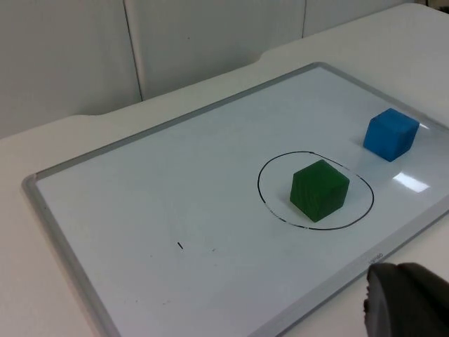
If the box drawn around the circle is expanded until it covers the blue cube near 391,130 too, which vertical edge of the box stays where it was, the right or left one?
Answer:
left
Does a push to the right in the image carry the blue cube near 391,130 away from or toward the circle?
Answer:
away from
